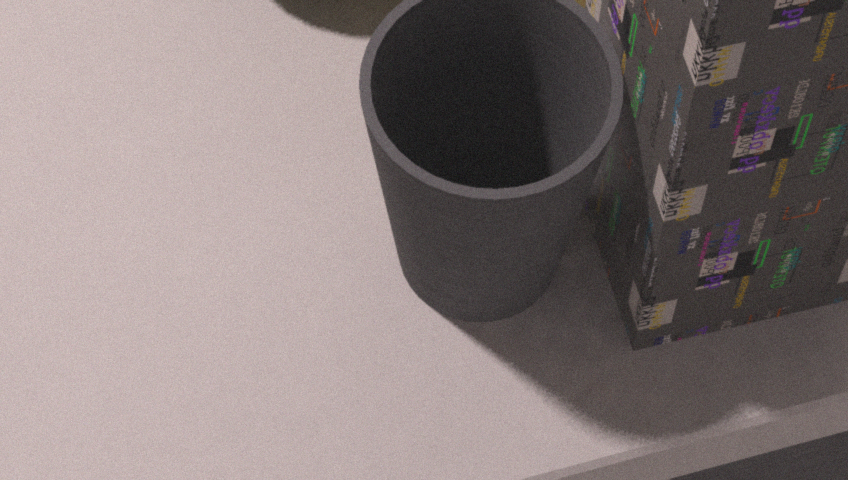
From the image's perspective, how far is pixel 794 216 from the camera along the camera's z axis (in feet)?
1.86

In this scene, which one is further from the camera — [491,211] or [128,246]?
[128,246]

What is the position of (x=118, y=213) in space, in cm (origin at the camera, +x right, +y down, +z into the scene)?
(-9.2, -0.8, 64.0)

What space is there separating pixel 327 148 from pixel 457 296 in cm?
7.4

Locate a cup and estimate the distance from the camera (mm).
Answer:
[489, 131], 621 mm

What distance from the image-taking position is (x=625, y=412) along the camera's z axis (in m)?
0.61

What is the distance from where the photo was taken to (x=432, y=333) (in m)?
0.62

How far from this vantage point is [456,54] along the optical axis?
59.0 centimetres

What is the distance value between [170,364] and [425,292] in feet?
0.25

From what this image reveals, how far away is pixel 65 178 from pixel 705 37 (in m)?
0.24

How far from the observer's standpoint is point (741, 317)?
0.62 meters

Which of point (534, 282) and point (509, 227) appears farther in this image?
point (534, 282)

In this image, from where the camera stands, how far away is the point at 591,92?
1.880ft

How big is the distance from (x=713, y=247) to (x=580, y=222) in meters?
0.08

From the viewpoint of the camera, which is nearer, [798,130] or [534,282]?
[798,130]

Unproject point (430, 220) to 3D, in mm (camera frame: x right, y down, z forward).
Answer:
(2, -5, 561)

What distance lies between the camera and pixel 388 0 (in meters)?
0.68

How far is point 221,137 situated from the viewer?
2.142 feet
